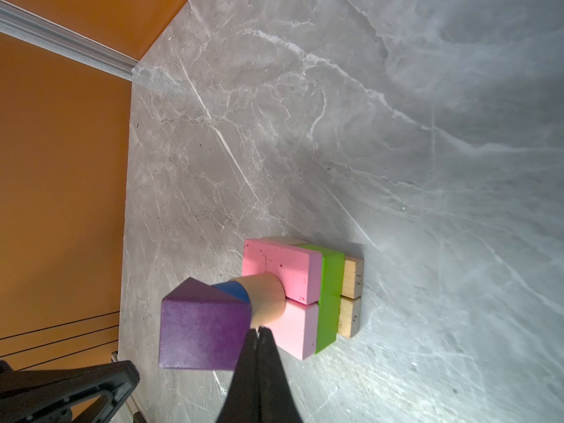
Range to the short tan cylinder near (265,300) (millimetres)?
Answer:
140
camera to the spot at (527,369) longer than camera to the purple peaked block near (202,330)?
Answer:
Yes
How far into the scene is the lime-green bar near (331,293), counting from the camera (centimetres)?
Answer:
16.7
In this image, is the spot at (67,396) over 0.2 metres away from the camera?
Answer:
No
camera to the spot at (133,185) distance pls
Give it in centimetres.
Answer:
53.8
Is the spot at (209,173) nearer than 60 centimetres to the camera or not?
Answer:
Yes
